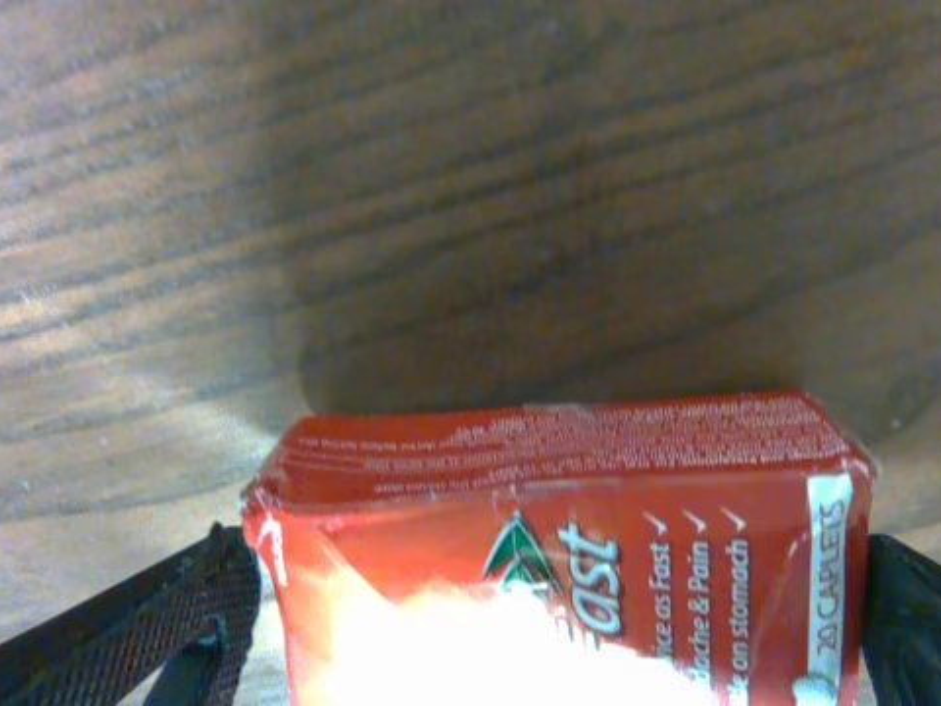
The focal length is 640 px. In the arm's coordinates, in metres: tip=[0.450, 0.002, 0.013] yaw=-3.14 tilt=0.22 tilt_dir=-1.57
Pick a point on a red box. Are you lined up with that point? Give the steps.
Red box: pixel (561, 508)
Going straight down, the gripper lands at: (553, 583)
Error right in the picture ~ 0.000 m
Error up in the picture ~ 0.017 m
Picture right, in the arm's axes = (cos(yaw), sin(yaw)) = (cos(-3.14), sin(-3.14)) = (-1.000, -0.002)
Picture up, in the arm's axes = (-sin(yaw), cos(yaw)) = (0.002, -1.000)
Move = error right * picture right + error up * picture up = 0.000 * (-1.000, -0.002) + 0.017 * (0.002, -1.000) = (0.000, -0.017) m
Goal = tip + move = (0.450, 0.002) + (0.000, -0.017) = (0.450, -0.015) m
Distance to move = sqrt(0.000**2 + (-0.017)**2) = 0.017 m
Lined up (within 0.02 m)? 0.017 < 0.02, so yes
